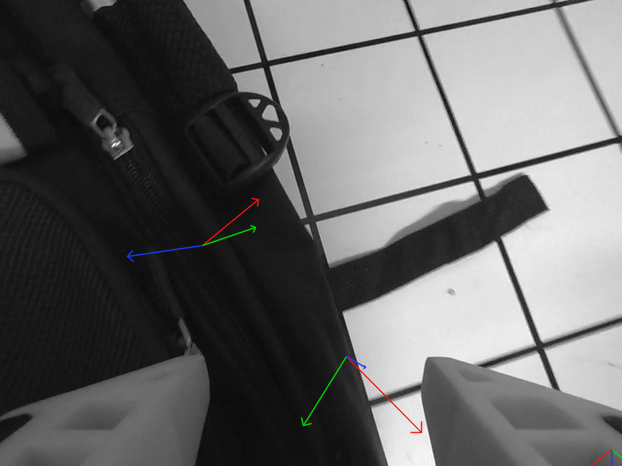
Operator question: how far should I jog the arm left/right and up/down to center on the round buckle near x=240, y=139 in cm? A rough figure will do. Approximately 3 cm to the left and 4 cm up.
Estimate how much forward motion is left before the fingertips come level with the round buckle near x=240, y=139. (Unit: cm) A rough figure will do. That'd be 7 cm.
